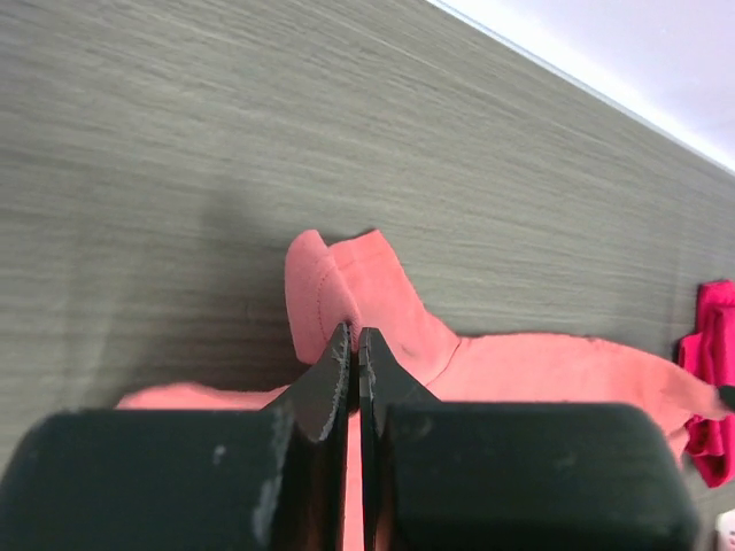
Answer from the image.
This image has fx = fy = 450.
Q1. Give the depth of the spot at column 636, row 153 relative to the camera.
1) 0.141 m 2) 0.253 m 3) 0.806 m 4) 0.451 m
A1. 4

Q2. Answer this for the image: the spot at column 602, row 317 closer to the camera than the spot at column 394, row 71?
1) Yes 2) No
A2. 2

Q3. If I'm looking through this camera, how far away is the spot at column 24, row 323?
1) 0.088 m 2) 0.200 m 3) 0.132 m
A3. 2

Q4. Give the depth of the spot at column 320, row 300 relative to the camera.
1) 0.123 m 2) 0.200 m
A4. 2

